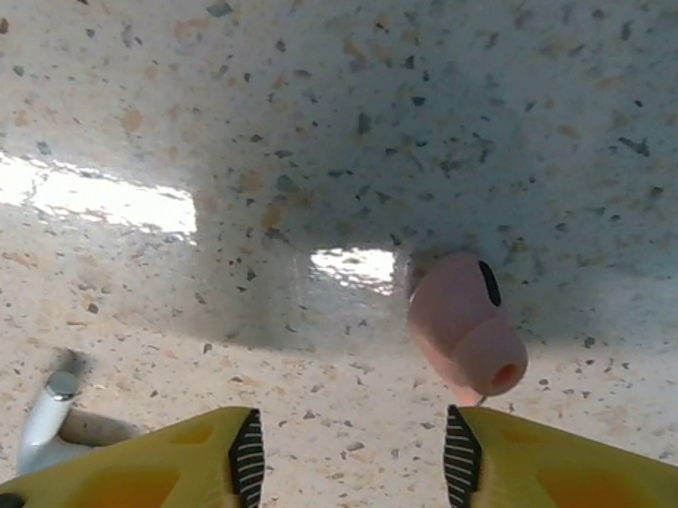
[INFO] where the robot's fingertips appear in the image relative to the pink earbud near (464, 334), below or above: below
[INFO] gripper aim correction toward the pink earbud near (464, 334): 1.7 centimeters right, 1.8 centimeters up
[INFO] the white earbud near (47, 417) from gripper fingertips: 6.1 centimeters
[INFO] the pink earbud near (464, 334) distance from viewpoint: 8.8 centimeters
